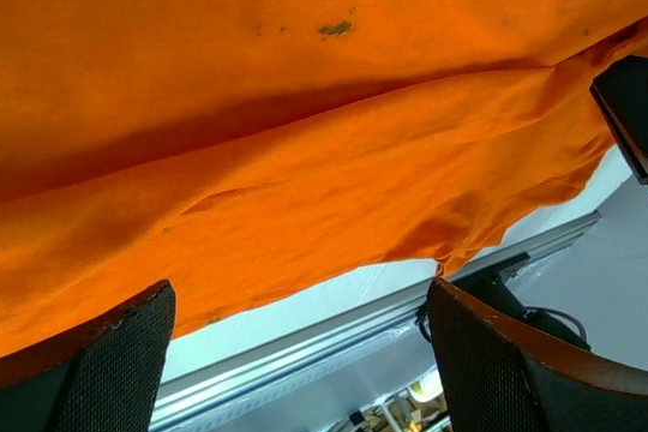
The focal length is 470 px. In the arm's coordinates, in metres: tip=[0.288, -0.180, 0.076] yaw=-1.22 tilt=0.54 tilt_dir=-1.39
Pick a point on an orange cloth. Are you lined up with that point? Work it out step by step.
Orange cloth: pixel (243, 123)
Going straight down, the gripper lands at: (234, 191)
Error right in the picture ~ 0.014 m
Error up in the picture ~ 0.014 m
Picture right, in the arm's axes = (cos(yaw), sin(yaw)) = (cos(-1.22), sin(-1.22)) = (0.344, -0.939)
Picture up, in the arm's axes = (-sin(yaw), cos(yaw)) = (0.939, 0.344)
Move = error right * picture right + error up * picture up = 0.014 * (0.344, -0.939) + 0.014 * (0.939, 0.344) = (0.018, -0.008) m
Target = tip + move = (0.288, -0.180) + (0.018, -0.008) = (0.306, -0.188) m
Length of the move = sqrt(0.018**2 + (-0.008)**2) = 0.01970 m
Lined up (within 0.02 m)? 0.01970 < 0.02, so yes
